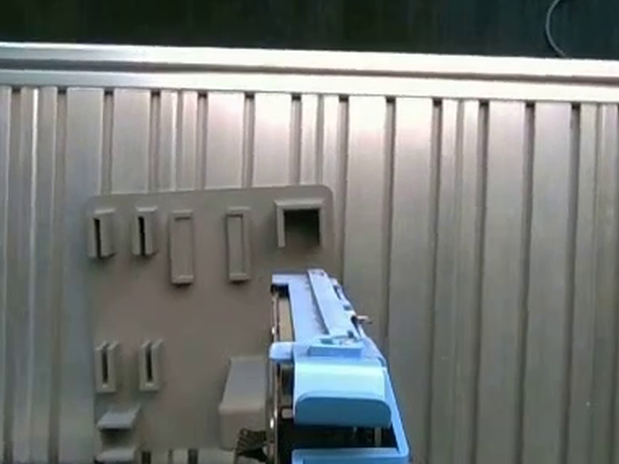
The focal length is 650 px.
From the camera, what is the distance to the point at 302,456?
0.368 feet

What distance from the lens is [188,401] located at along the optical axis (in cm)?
54.7

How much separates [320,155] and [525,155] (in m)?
0.175

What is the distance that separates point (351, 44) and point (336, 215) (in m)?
0.885

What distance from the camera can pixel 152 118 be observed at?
53.5cm

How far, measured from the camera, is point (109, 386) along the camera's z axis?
523 mm

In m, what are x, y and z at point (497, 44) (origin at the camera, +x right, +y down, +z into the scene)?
(0.400, -0.399, 1.358)

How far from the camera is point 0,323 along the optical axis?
54.3 centimetres

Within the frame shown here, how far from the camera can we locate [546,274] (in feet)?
1.839

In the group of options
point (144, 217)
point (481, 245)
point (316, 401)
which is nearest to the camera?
point (316, 401)

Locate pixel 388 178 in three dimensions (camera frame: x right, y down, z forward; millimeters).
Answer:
(67, -46, 549)

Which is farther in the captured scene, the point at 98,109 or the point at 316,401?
the point at 98,109

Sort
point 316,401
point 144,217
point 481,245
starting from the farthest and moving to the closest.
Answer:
1. point 481,245
2. point 144,217
3. point 316,401

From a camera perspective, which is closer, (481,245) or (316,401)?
(316,401)

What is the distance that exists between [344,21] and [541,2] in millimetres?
424

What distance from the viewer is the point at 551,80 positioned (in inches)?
21.49

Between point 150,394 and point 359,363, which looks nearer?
point 359,363

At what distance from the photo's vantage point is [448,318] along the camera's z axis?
0.560 m

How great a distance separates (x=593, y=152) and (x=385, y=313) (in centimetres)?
22.5

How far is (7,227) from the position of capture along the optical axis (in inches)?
21.10

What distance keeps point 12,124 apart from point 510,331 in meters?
0.459

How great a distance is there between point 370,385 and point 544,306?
48.9 cm

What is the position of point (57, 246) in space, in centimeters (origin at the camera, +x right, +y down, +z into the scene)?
(-21.3, 1.2, 53.9)
